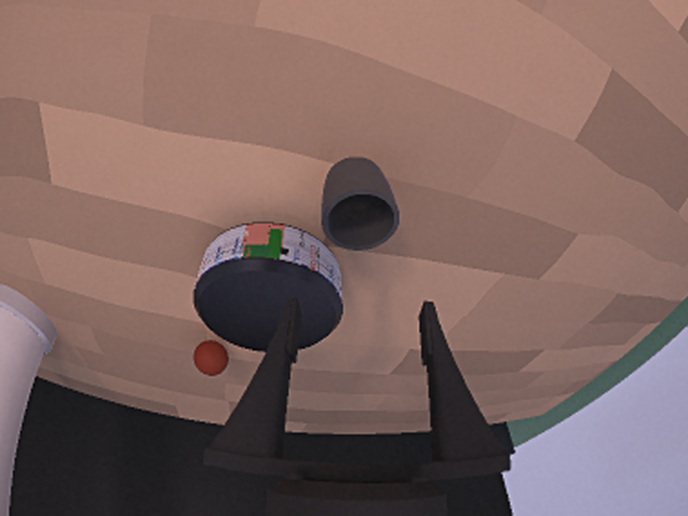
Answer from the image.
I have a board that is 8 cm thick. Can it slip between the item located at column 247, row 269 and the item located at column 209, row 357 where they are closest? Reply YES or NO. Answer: NO.
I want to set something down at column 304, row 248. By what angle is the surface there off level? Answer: ~90°.
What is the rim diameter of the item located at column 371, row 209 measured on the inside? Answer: ~3 cm.
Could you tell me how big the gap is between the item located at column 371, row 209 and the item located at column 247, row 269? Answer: ~2 cm.
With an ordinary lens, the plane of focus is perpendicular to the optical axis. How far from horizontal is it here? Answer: ~45°.
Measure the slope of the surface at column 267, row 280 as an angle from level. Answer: ~1°.
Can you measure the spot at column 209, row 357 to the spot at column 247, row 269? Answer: ~12 cm.
